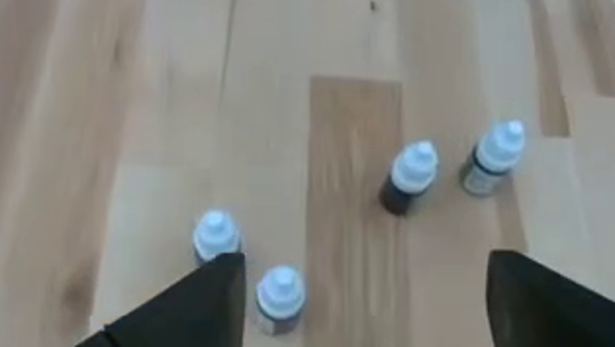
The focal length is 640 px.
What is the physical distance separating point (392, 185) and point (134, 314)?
0.677ft

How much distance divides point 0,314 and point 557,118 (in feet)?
0.907

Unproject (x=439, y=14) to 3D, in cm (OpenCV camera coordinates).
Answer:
(7.3, -8.8, 35.1)

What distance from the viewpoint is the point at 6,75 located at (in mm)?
308

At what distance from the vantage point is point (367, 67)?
330 millimetres

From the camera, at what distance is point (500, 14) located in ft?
1.167

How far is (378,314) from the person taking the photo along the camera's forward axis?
0.890ft

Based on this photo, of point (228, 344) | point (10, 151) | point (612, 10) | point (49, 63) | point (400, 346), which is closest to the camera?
point (228, 344)

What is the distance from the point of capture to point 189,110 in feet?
1.014

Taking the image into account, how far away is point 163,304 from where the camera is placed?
84mm

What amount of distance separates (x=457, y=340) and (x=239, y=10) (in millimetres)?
200

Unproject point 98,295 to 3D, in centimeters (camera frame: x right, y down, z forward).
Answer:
(-8.7, 5.1, 26.5)

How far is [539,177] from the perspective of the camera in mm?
310

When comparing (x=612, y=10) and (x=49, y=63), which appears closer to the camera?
(x=49, y=63)

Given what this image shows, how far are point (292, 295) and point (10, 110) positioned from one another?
169 mm

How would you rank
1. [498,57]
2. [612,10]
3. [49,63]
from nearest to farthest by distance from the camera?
1. [49,63]
2. [498,57]
3. [612,10]

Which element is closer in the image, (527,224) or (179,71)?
(527,224)

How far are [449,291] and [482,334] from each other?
0.075ft

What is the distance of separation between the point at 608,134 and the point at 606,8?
8.8 centimetres

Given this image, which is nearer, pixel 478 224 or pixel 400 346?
pixel 400 346

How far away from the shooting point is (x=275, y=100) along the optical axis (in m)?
0.316

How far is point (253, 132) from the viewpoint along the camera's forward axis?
0.306 metres

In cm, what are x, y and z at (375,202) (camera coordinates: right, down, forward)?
(3.1, 1.4, 29.5)
